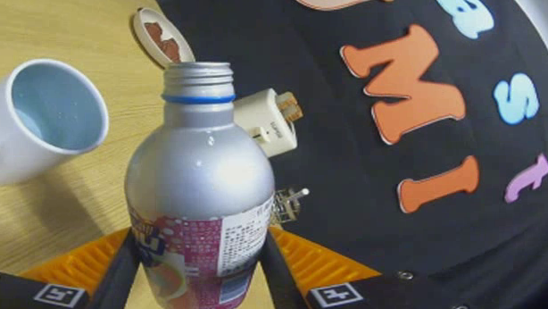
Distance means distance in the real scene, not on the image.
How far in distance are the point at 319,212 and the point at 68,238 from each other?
28.04 inches

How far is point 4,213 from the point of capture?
136 mm

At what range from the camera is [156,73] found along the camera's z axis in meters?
0.524

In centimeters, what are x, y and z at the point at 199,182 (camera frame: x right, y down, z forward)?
(-2.7, 1.2, 10.2)

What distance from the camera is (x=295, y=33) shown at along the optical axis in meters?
0.770

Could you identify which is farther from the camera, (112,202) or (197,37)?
(197,37)

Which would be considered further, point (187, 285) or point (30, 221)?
point (30, 221)

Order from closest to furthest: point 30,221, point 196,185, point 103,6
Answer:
point 196,185, point 30,221, point 103,6

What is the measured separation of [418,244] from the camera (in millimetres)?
778

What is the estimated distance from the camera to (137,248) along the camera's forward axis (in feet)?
0.418

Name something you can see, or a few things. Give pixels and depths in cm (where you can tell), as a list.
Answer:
- silver bottle (198, 182): 10.2 cm
- white cup (33, 125)
- round coaster (159, 37)

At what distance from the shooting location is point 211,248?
113mm

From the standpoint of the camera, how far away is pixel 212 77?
4.08 inches

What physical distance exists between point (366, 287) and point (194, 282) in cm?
8.0

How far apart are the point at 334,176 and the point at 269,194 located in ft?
2.326

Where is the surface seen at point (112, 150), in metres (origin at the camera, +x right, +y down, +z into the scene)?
(-0.190, -0.002, 0.302)

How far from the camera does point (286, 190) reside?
0.830 meters

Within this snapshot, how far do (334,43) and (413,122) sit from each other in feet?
1.133
